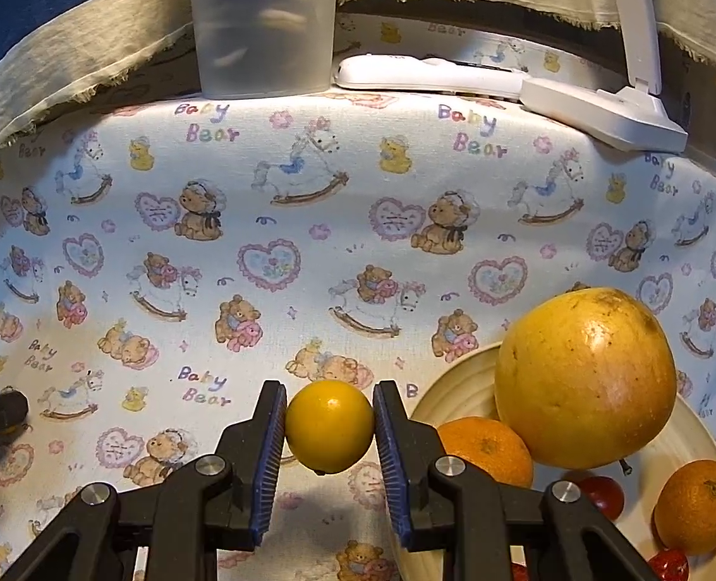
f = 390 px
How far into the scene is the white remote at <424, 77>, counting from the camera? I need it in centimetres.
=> 20.0 cm
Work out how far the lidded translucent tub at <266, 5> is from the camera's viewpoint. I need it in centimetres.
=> 14.9 cm
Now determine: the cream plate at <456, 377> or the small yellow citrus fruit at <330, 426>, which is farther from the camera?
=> the cream plate
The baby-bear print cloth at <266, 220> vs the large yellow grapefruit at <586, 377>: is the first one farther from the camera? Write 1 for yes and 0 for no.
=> 1
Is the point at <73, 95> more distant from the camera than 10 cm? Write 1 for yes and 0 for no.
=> 1
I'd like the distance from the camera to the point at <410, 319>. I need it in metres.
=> 0.228 m
